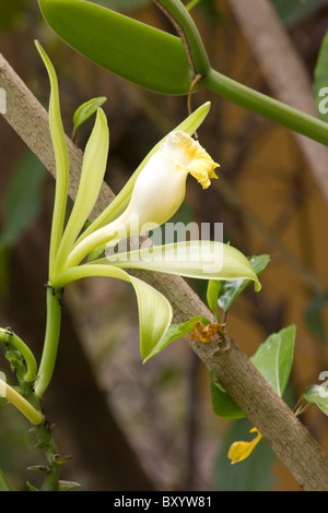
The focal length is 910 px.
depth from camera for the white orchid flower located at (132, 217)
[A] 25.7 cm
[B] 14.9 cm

A

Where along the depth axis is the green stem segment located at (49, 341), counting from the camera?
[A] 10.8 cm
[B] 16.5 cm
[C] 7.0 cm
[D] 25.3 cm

D

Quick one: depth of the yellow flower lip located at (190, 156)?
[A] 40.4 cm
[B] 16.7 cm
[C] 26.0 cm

C

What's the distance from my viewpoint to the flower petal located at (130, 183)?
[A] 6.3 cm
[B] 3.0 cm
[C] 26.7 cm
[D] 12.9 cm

C

